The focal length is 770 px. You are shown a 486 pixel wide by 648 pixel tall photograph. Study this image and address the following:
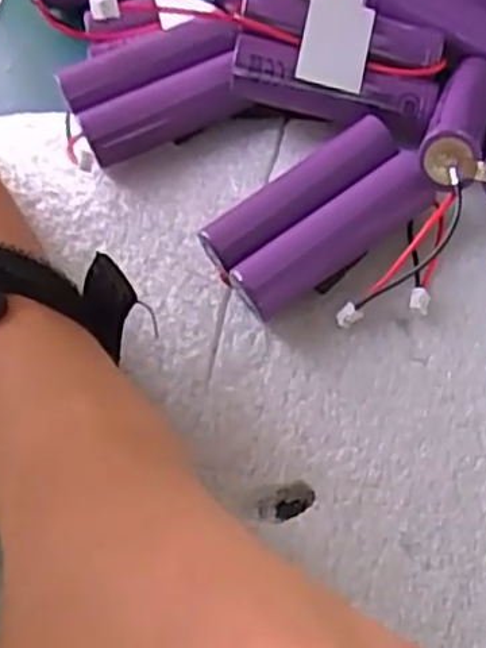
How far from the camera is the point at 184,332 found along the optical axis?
0.248m

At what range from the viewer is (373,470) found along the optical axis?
0.699ft

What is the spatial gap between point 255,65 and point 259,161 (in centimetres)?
2.9

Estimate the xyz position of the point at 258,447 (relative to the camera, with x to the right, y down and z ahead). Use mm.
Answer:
(5, 37, 225)

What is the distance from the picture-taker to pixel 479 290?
235 mm

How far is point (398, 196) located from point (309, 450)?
81 millimetres

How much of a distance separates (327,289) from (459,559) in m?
0.094

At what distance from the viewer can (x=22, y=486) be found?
0.160 meters

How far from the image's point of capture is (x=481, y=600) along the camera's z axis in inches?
7.39

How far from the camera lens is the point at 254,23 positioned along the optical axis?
27.2 cm

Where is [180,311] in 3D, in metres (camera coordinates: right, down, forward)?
(-0.019, -0.003, 0.254)

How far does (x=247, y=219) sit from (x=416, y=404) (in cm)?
7.6

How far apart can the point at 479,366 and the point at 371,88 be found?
10.2cm

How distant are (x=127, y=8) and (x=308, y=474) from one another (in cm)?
19.9

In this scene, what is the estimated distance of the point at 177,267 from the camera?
0.263 m

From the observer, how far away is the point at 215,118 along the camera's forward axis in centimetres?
29.4

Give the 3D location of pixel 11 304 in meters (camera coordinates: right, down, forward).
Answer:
(-0.053, -0.003, 0.192)

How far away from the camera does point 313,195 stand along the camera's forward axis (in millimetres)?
244
